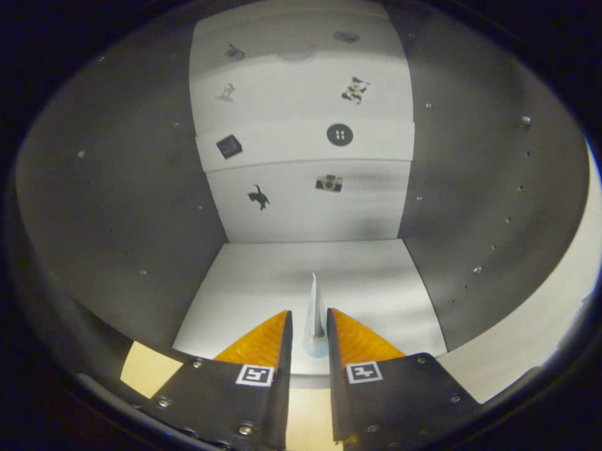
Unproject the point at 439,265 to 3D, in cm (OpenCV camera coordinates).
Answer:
(18.1, 5.9, 22.1)

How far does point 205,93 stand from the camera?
0.26 m

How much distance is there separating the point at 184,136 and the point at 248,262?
0.27 m

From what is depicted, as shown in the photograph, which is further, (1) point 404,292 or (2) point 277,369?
(1) point 404,292

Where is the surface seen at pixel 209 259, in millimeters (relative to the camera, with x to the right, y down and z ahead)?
(-163, 67, 336)

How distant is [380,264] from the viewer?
30.9 centimetres

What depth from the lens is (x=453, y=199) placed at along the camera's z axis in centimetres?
18.7

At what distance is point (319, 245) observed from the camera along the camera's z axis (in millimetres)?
365

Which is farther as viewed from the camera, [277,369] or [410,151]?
[410,151]

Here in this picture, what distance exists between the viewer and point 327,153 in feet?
1.06

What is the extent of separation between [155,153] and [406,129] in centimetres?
38.7

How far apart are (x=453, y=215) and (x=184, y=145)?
15.73 inches

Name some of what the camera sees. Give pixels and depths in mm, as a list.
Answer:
- open white cabinet (306, 213): 387 mm
- round black button (339, 134): 302 mm
- dark square (228, 146): 319 mm
- white back wall (306, 99): 271 mm

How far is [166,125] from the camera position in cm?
22.3

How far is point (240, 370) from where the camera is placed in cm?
6.2

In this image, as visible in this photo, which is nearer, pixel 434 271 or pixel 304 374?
pixel 304 374

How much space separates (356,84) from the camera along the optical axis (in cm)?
24.6

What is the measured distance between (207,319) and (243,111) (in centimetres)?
37.2
